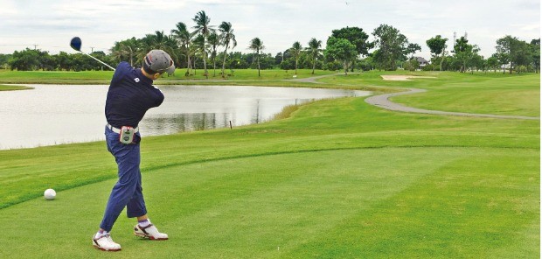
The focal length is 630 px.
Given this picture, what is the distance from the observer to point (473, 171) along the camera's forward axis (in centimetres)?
1295

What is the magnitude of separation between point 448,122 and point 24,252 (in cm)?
3772

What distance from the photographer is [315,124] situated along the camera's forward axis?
42.5 metres

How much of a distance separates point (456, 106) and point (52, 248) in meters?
49.5

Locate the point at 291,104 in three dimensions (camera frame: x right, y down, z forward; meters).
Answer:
(2.17, -2.63, 66.75)

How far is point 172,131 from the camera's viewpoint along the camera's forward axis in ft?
134

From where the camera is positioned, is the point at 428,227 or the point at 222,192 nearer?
the point at 428,227

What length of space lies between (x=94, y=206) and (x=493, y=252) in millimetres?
5647

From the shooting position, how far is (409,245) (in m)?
7.32

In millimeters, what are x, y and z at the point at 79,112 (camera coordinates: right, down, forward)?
(-16211, -1447, 53656)

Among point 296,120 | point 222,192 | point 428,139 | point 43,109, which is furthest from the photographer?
point 43,109

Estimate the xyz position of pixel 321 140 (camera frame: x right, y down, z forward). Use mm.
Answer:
(1696, 369, 21328)

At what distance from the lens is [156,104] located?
771 centimetres

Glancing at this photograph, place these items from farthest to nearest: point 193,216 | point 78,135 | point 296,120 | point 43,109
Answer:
point 43,109 → point 296,120 → point 78,135 → point 193,216

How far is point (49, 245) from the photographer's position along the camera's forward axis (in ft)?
23.5

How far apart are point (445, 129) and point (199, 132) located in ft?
45.5

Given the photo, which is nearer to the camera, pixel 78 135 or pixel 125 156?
pixel 125 156

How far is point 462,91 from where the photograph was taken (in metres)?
70.4

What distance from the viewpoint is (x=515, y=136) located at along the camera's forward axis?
74.0 feet

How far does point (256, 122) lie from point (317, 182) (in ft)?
120

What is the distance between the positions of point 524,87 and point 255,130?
5232 cm

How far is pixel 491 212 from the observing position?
9.07 m

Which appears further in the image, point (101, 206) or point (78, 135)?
point (78, 135)
